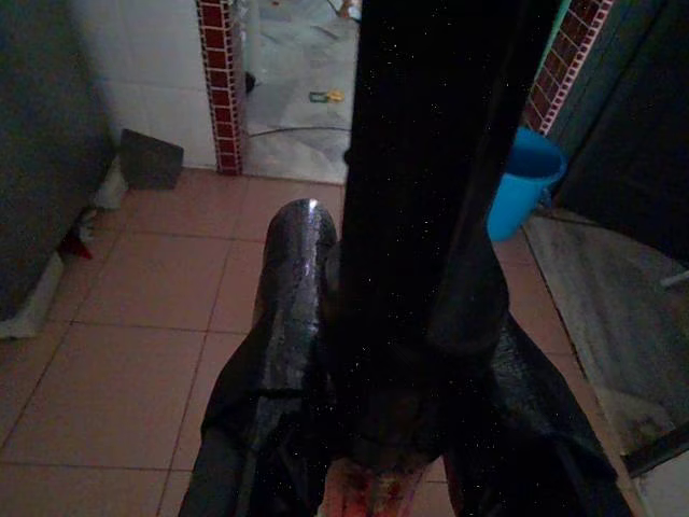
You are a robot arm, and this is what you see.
**How far does point (291,362) lie from the point of view of this shot? Use a full sentence.**
The photo places point (291,362) at a depth of 2.4in.

**How far does point (102,64) lie from the point of view of this shot? Use a full sentence.**
The photo places point (102,64) at a depth of 40.3in.

**How far does point (552,213) lie from the point of view of this shot? Use a full sentence.**
The photo places point (552,213) at a depth of 48.4in.

**How far does point (383,464) lie from the point of view of this shot? Use a full sentence.**
The photo places point (383,464) at a depth of 2.9in.

**How far does point (552,292) lie from the point of view of this shot? Use a full sentence.**
The photo places point (552,292) at a depth of 40.6in.

**How far does point (44,424) lie from the point of view of this shot? Use a full sentence.**
The photo places point (44,424) at a depth of 29.5in.

